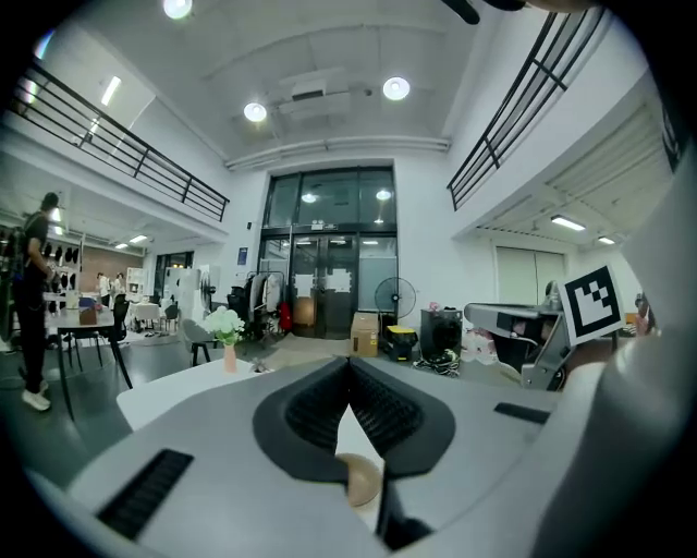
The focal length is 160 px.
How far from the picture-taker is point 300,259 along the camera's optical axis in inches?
171.99

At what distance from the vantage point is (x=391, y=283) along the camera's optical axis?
3907 millimetres

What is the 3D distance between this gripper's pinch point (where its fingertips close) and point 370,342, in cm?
317.6

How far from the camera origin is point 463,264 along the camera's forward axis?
3.54 metres

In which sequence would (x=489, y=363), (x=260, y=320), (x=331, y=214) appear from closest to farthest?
(x=489, y=363) → (x=260, y=320) → (x=331, y=214)

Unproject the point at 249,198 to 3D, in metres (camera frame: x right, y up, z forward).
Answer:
(-2.993, 2.394, 4.451)

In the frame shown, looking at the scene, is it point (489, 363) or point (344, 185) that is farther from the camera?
point (344, 185)

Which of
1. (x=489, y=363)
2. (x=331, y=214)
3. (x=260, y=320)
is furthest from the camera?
(x=331, y=214)

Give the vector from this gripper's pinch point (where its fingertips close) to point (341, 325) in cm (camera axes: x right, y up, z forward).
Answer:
(-13.5, -119.5, 395.9)

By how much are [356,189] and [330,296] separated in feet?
10.23

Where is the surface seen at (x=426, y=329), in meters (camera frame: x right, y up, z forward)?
(1.551, -1.047, 2.950)

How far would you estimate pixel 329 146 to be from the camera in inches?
156.44

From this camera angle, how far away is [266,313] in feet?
11.63

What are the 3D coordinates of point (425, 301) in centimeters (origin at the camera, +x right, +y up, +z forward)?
(181.9, -58.9, 358.8)

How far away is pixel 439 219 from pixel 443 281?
155.5 cm

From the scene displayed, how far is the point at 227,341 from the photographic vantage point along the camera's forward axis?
642 mm

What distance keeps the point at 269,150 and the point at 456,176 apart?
5.17m

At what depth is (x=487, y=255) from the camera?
11.354 ft

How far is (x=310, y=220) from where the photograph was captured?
448.6 centimetres

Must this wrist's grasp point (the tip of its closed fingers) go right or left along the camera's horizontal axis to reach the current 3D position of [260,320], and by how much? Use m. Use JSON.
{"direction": "left", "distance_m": 2.020}

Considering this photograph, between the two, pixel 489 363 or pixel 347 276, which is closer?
pixel 489 363

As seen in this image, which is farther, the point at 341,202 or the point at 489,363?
the point at 341,202

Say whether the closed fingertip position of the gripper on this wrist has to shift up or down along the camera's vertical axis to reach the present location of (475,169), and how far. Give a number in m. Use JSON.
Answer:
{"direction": "up", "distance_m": 2.245}

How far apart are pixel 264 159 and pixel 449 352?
22.248ft

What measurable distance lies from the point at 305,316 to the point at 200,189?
4.74 metres

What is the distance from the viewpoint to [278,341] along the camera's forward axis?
357.2 centimetres

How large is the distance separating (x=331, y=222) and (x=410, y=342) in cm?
348.0
